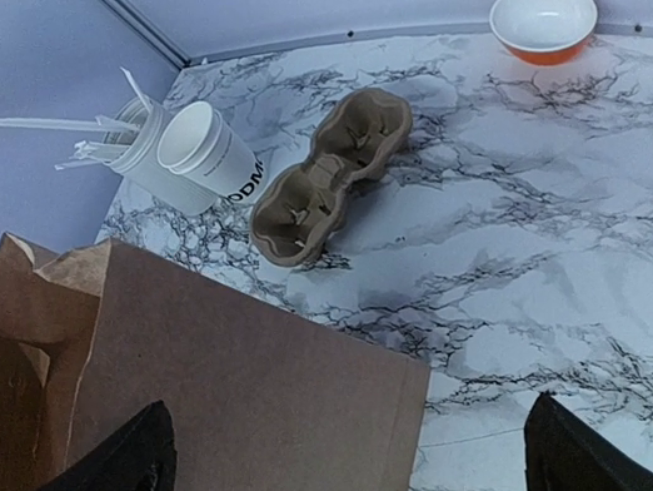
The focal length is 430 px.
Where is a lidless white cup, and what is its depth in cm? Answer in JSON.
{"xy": [199, 149], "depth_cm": 44.2}
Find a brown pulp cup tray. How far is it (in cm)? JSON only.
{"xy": [299, 209], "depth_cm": 48.2}
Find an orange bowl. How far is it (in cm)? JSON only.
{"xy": [544, 20], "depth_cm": 41.6}
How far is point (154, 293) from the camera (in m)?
0.116
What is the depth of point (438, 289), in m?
0.382
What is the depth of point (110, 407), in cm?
9.6
